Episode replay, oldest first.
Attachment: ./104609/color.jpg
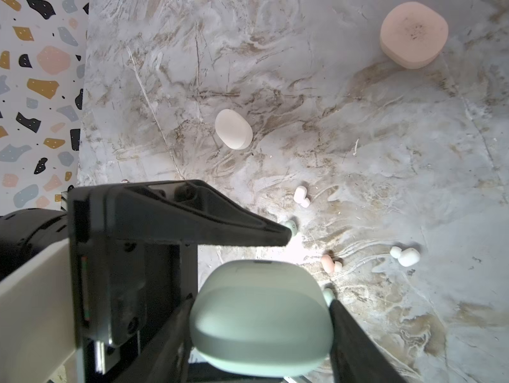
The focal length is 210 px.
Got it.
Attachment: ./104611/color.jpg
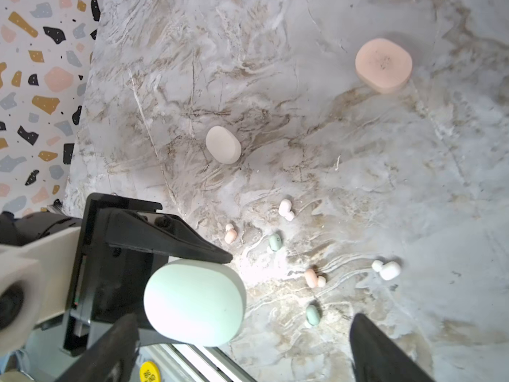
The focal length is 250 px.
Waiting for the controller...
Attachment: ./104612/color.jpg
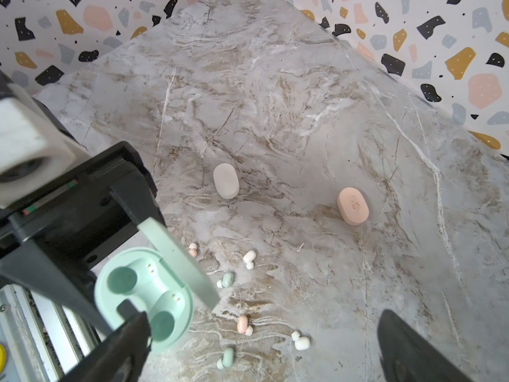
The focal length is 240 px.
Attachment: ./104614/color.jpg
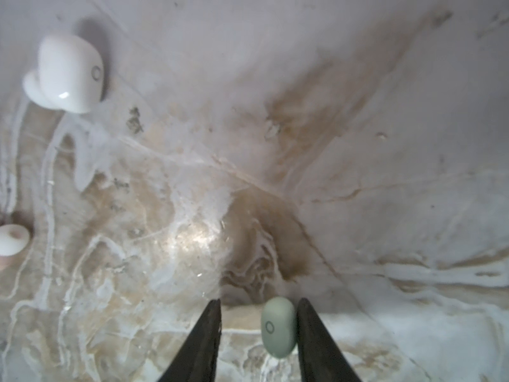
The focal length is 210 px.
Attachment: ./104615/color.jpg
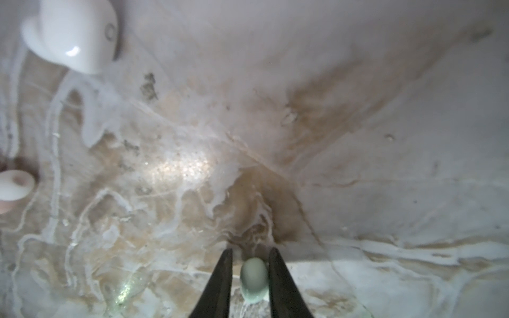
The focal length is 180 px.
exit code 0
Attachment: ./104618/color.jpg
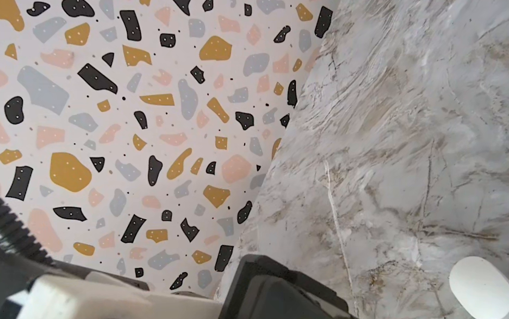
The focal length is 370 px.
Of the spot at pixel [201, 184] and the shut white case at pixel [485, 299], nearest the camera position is the shut white case at pixel [485, 299].
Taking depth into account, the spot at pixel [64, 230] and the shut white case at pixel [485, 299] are 62 centimetres apart.
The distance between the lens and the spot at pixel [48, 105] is 61 centimetres.
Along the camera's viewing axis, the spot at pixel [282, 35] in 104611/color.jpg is 35 centimetres out.
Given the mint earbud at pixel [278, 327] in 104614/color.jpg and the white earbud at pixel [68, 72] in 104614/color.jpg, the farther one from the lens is the mint earbud.
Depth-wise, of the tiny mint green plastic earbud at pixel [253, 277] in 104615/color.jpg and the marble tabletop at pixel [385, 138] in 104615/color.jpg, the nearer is the marble tabletop.
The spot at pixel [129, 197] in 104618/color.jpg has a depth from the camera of 67 centimetres.
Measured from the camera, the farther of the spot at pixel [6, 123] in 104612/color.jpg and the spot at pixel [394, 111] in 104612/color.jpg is the spot at pixel [394, 111] in 104612/color.jpg.
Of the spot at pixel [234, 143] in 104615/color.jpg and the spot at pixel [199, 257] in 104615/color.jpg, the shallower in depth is the spot at pixel [234, 143] in 104615/color.jpg.
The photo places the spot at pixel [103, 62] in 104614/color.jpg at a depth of 7 centimetres.
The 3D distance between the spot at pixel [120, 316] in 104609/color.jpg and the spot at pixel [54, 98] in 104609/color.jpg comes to 67 centimetres.
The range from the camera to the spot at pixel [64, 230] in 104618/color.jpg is 63 centimetres.
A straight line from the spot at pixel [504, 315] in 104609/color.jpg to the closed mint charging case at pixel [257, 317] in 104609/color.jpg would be 28 centimetres long.
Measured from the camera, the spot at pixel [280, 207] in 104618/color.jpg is 63 centimetres away.
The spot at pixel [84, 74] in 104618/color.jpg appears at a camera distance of 63 centimetres.
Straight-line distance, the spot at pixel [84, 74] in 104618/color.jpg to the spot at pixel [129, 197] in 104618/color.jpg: 20 centimetres.
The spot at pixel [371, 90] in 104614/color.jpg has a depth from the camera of 7 centimetres.
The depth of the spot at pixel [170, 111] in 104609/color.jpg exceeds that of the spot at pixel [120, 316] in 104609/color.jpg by 29 centimetres.
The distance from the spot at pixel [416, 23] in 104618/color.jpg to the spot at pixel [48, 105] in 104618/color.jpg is 56 centimetres.
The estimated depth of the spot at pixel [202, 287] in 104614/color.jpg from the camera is 10 centimetres.
